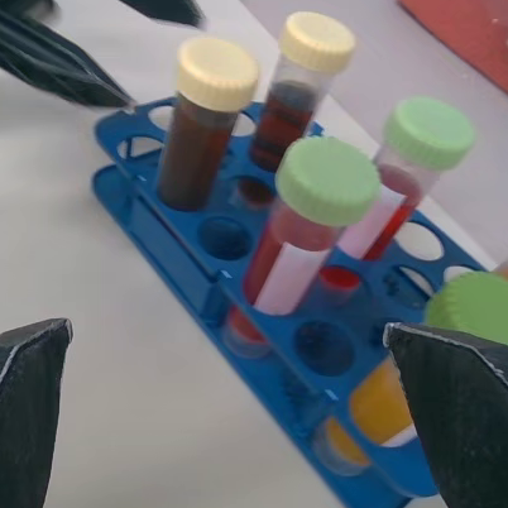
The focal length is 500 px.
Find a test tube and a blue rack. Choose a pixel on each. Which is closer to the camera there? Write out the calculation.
Test tube: pixel (217, 73), depth ≈ 19.8 cm
Blue rack: pixel (190, 266), depth ≈ 24.2 cm
Compare the depths: 19.8 < 24.2
Closer: test tube
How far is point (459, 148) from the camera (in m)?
0.198
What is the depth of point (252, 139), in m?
0.272
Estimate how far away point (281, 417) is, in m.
0.235
